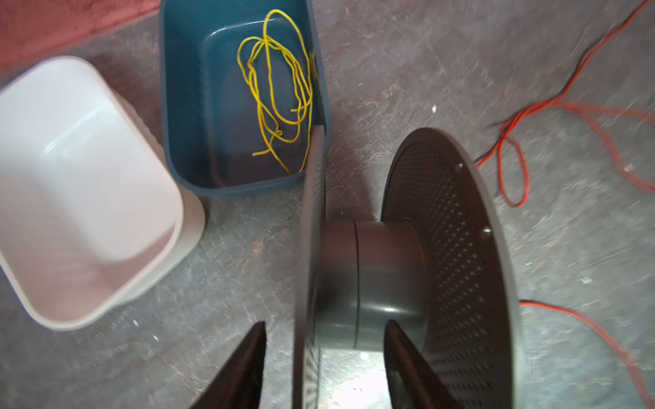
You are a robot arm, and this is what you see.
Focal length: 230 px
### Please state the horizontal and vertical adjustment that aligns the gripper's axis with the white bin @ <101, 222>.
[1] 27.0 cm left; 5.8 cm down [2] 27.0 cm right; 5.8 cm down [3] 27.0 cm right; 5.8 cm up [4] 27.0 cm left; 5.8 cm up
[1] 27.0 cm left; 5.8 cm down

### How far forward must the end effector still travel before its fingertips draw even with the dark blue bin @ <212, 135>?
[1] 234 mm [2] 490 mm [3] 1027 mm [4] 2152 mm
[1] 234 mm

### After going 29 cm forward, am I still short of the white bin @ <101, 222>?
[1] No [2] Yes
[1] No

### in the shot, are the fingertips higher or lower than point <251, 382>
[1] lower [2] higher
[2] higher

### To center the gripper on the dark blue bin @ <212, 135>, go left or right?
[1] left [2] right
[1] left

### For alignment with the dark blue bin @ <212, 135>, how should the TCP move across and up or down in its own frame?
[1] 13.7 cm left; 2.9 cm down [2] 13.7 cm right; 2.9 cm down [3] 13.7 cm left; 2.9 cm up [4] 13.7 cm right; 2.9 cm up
[3] 13.7 cm left; 2.9 cm up

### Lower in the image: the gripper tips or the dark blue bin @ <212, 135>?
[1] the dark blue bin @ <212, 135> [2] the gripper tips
[2] the gripper tips

